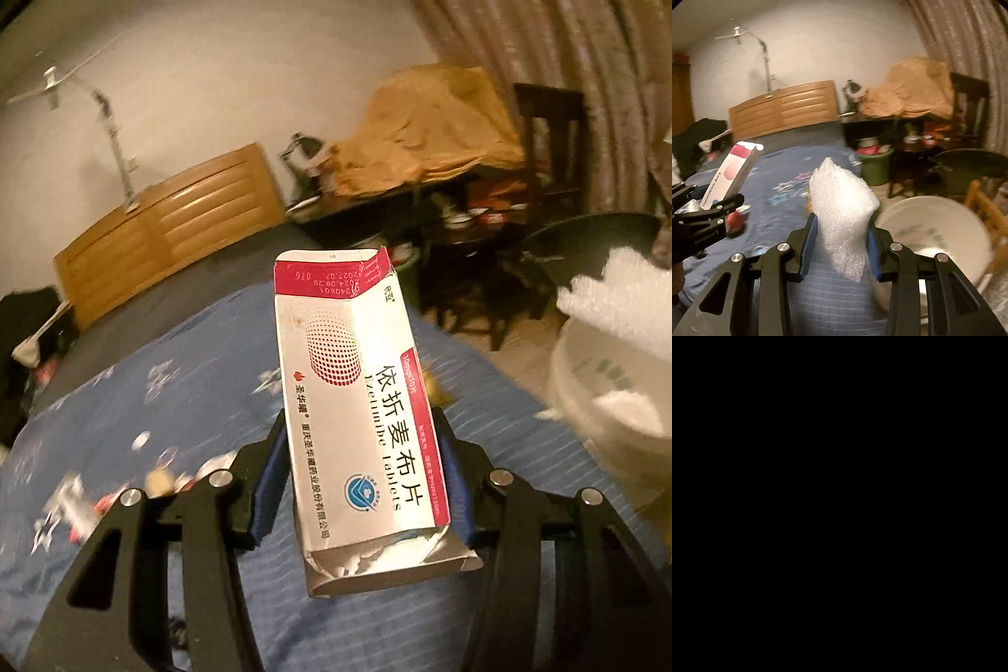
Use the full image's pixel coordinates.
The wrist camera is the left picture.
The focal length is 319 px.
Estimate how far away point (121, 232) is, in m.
1.345
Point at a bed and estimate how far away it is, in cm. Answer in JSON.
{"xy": [117, 414], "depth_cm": 53.4}
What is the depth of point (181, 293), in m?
1.165
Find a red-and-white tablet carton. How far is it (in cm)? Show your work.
Position in the image: (355, 393)
Endpoints: (287, 429), (427, 401)
Size in the image = √((427 − 287)² + (429 − 401)²) = 143 px
True size ≈ 4.4 cm
Distance = focal length × true size ÷ size in the image = 319 × 4.4 ÷ 143 = 9.8 cm
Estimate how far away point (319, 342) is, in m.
0.107
